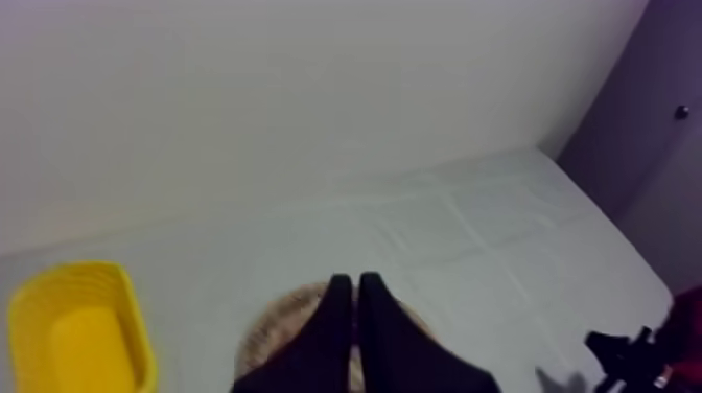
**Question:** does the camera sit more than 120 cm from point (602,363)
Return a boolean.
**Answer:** False

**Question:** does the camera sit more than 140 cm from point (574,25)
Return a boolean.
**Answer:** False

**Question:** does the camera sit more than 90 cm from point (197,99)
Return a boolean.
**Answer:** False

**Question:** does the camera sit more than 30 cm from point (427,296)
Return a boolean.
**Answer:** True

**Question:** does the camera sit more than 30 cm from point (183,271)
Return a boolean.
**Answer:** True

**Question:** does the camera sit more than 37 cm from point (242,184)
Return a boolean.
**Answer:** True

